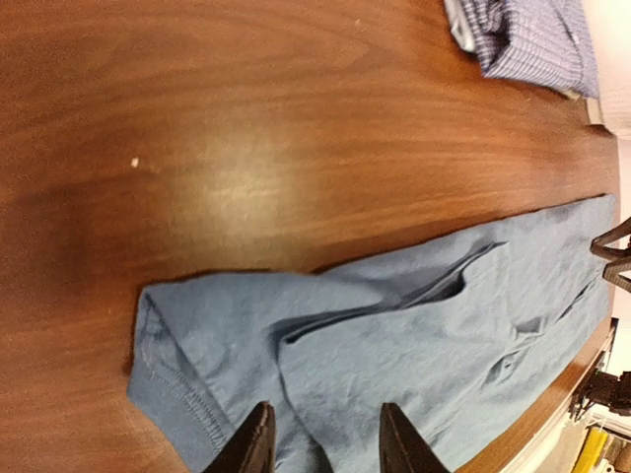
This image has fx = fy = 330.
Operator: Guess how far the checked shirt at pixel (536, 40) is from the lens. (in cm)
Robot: Roughly 18 centimetres.
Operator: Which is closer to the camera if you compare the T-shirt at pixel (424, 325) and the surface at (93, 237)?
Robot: The surface at (93, 237).
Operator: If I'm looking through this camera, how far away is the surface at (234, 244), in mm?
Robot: Roughly 146 millimetres.
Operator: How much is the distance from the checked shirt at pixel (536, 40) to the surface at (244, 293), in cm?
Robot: Roughly 26 centimetres.
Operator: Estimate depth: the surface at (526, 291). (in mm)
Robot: Roughly 277 millimetres.
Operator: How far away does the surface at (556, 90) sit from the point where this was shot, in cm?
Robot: Roughly 30 centimetres.
